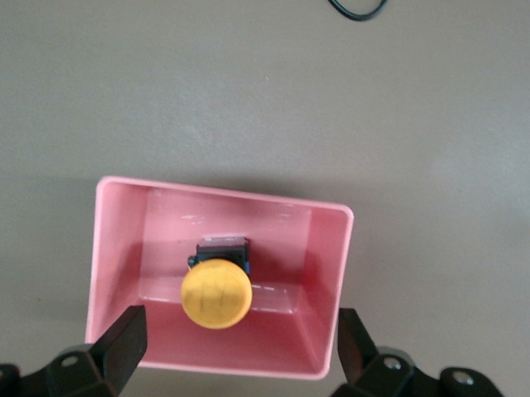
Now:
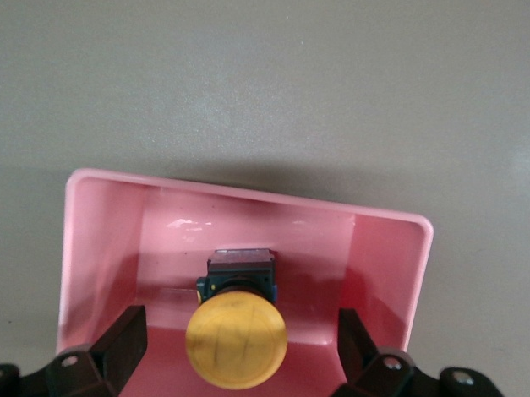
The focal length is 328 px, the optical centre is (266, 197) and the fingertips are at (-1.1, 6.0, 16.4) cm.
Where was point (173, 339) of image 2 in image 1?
[172, 310]
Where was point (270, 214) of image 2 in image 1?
[244, 209]
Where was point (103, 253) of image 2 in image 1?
[119, 242]
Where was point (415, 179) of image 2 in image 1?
[357, 181]
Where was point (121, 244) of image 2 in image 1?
[131, 234]
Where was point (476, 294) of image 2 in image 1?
[409, 271]
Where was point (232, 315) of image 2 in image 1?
[212, 274]
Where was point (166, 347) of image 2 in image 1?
[167, 315]
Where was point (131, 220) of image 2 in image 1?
[138, 215]
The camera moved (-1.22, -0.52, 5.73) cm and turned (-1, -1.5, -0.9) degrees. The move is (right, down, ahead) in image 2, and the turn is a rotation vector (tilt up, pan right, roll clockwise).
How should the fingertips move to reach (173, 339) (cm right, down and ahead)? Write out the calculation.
Match in image 1: (172, 310)
Lens distortion: small
Corrected for the turn = (172, 310) rotated by (1, 1.5, 0.9) degrees = (180, 301)
Parallax in y = 301 - 339 = -38 px
Pixels from centre = 301 - 197 = 104 px
Depth = (focal length * move down - pixels from centre * move ahead) / parallax = (328 * (-0.52) - 104 * 5.73) / (-38) = (-170.56 - 595.92) / (-38) = -766.48 / (-38) = 20.2 cm
Right of the camera ≈ -5.8 cm
Down from the camera ≈ 8.9 cm
Offset = (right, down, depth) - fingertips = (-5.8, 8.9, 20.2) - (-1.1, 6.0, 16.4) = (-4.7, 2.9, 3.8) cm
Between the fingers? no
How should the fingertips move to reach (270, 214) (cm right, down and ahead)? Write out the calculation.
Match in image 1: (244, 209)
Lens distortion: small, but the parallax is too slight for a reliable depth
Estimated depth ≈ 19.9 cm
Right of the camera = (x - centre x) * depth / focal length = (270 - 266) * 19.9 / 328 = 0.2 cm
Down from the camera = (y - centre y) * depth / focal length = (214 - 197) * 19.9 / 328 = 1.0 cm
Offset = (right, down, depth) - fingertips = (0.2, 1.0, 19.9) - (-1.1, 6.0, 16.4) = (1.3, -5.0, 3.5) cm
Between the fingers? no
